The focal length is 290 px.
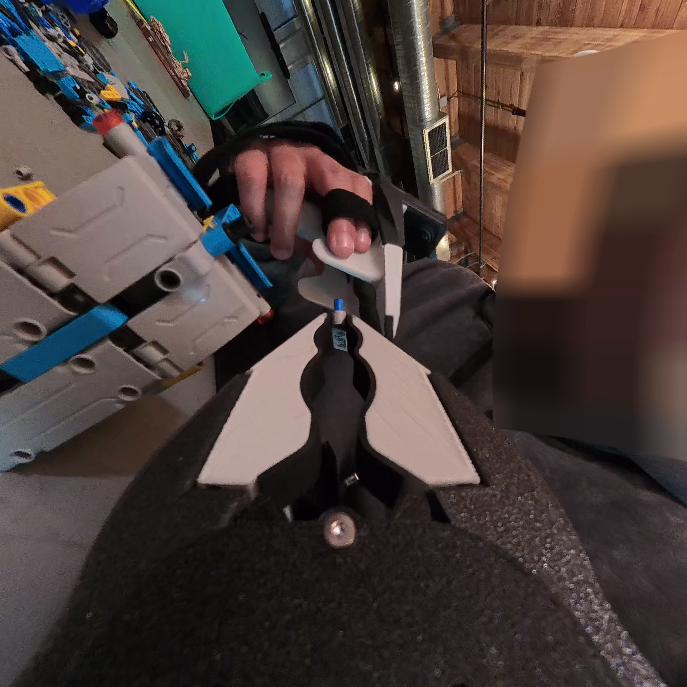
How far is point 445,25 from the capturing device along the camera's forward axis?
330.6cm

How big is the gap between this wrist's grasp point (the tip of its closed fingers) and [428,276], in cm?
27.1

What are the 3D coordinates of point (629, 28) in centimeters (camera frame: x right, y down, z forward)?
(202.3, -222.8, 203.6)

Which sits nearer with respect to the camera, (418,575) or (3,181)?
(418,575)

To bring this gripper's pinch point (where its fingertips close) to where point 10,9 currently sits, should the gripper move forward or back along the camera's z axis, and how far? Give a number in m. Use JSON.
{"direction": "forward", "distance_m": 0.103}

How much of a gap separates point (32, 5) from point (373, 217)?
1.421ft

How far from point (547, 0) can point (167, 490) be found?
407.2cm

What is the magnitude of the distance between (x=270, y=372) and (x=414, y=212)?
0.233 metres

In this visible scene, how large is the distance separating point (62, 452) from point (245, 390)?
4.29 inches

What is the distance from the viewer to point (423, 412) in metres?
0.080

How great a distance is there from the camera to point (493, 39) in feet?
8.919

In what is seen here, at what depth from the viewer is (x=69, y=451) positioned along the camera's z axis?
0.131 meters

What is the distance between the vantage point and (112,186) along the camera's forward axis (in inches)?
2.89

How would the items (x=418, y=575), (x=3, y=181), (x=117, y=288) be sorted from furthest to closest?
(x=3, y=181)
(x=117, y=288)
(x=418, y=575)

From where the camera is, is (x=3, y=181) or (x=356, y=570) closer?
(x=356, y=570)

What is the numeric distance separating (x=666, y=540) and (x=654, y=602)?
4.7cm

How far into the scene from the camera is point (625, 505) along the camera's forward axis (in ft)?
0.762

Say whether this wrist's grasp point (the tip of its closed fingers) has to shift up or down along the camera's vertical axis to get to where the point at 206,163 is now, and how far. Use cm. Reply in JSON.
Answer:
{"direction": "up", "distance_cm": 11.1}

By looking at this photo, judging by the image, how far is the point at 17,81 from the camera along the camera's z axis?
8.88 inches

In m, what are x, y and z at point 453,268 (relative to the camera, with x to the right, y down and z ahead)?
(0.154, -0.105, 0.403)

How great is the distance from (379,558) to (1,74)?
388 mm

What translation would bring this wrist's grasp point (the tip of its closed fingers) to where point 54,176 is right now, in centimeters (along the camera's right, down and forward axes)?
(-21.2, -10.8, 5.8)

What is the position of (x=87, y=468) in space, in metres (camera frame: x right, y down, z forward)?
(-0.119, 0.058, 0.134)

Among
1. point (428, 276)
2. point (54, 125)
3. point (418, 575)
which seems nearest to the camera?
point (418, 575)

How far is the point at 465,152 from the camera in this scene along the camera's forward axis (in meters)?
4.073

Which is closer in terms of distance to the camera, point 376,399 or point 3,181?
point 376,399

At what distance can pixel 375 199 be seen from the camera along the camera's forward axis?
205 millimetres
